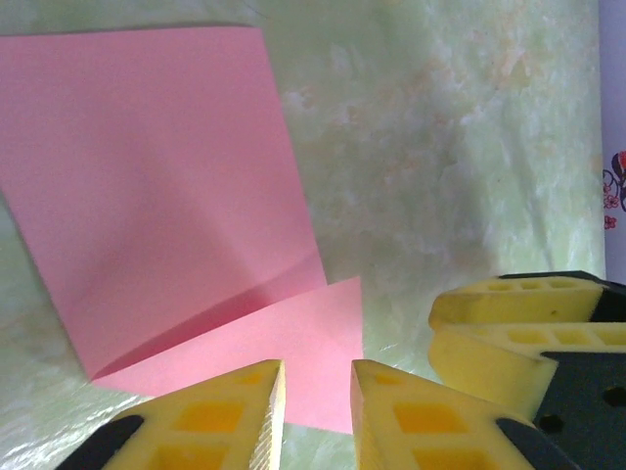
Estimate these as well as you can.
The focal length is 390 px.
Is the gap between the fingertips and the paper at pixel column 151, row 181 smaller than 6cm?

no

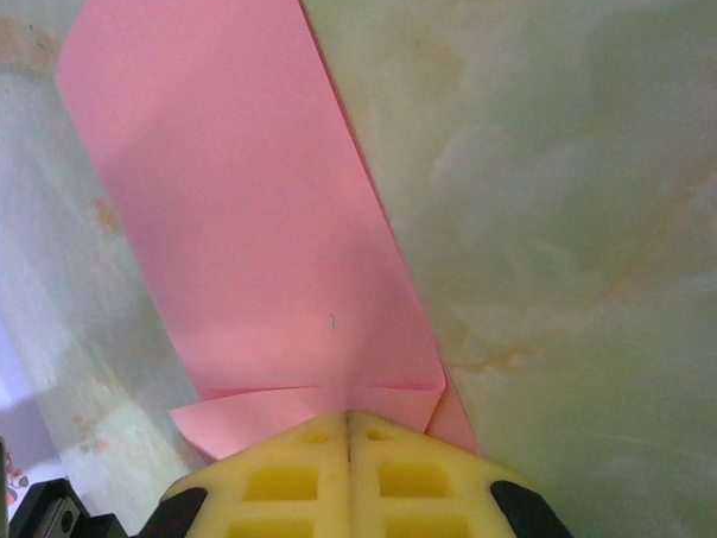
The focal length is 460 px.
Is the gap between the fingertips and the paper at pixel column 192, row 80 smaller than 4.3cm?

no

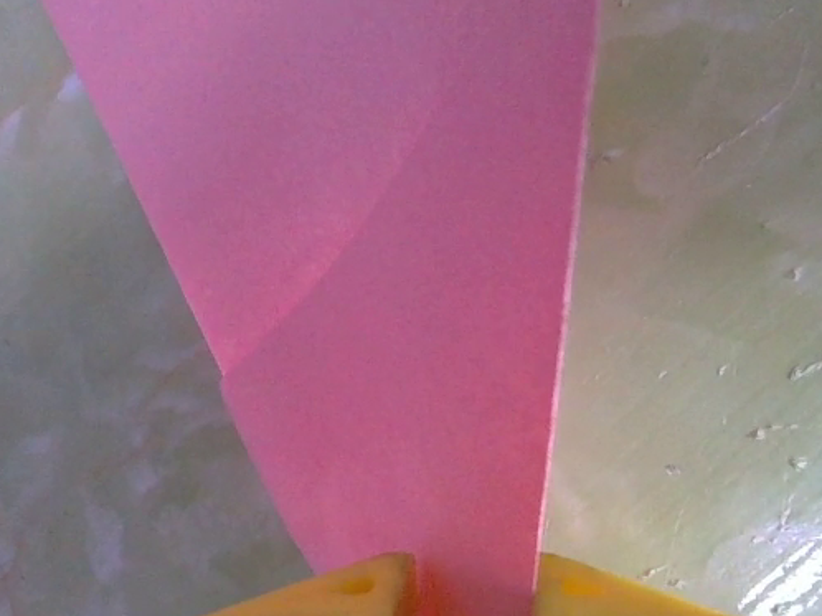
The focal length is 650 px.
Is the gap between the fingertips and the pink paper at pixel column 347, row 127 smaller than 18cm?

yes

